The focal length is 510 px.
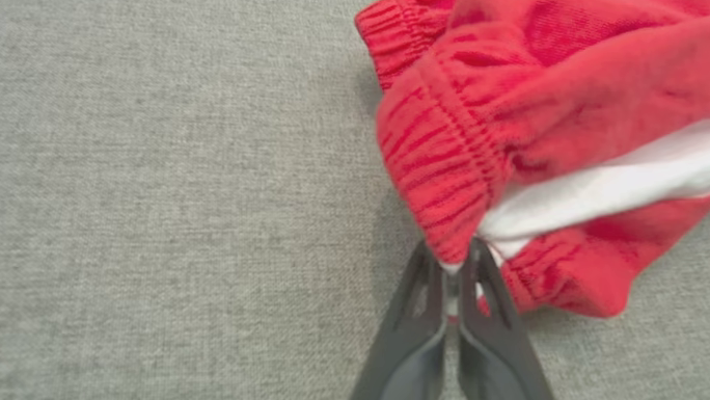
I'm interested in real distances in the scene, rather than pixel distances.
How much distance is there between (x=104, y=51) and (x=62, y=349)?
0.334 ft

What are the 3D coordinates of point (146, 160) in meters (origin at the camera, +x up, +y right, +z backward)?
(0.010, -0.055, -0.146)

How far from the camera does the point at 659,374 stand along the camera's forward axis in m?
0.12

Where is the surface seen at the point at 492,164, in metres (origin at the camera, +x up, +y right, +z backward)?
(0.006, 0.025, -0.091)

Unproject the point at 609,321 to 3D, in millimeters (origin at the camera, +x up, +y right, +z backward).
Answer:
(-34, 71, -130)

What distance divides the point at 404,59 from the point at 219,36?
71 mm

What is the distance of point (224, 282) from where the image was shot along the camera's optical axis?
0.409 feet

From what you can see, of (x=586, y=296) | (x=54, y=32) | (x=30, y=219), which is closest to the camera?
(x=586, y=296)

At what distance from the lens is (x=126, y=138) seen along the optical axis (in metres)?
0.15

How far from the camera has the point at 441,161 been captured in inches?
3.59

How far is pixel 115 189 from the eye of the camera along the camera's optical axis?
0.14m

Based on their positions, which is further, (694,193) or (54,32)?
(54,32)

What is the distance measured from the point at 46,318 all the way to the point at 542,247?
0.11m

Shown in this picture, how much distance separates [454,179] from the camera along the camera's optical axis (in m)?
0.09

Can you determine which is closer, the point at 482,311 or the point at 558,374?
the point at 482,311

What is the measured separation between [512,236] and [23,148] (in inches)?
4.95

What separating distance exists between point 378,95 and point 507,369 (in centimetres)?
12.7

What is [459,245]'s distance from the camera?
8.8 cm

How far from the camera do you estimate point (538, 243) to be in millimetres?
106

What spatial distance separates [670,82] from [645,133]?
12mm

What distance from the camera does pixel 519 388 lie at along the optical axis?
6.6 centimetres

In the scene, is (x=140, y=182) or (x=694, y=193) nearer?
(x=694, y=193)

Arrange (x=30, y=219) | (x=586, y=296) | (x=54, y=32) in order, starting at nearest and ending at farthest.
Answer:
(x=586, y=296) < (x=30, y=219) < (x=54, y=32)
